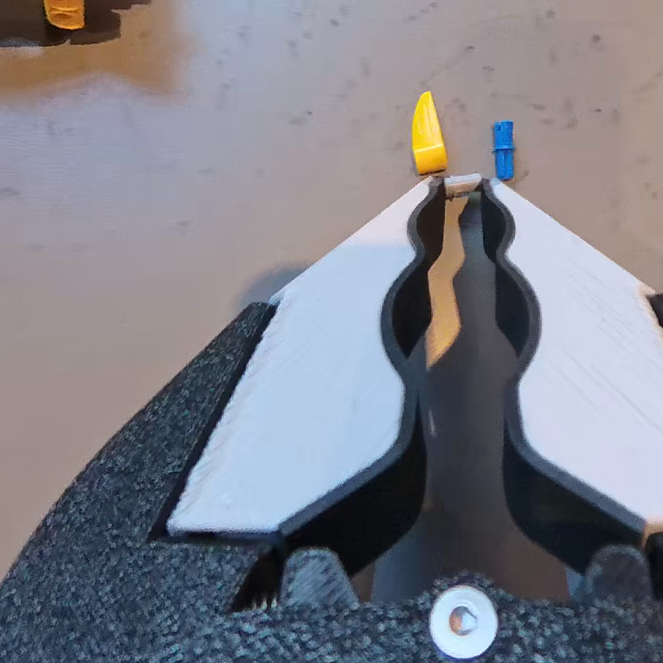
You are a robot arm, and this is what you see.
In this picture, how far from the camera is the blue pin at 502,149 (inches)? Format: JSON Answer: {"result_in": 5.7}
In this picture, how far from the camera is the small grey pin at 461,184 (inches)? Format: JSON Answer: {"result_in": 5.8}
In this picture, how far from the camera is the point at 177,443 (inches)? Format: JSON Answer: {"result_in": 3.2}
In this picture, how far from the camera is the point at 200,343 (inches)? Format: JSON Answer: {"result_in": 6.2}
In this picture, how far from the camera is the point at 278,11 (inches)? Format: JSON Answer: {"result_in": 6.2}
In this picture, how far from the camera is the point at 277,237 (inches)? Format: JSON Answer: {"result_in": 6.1}
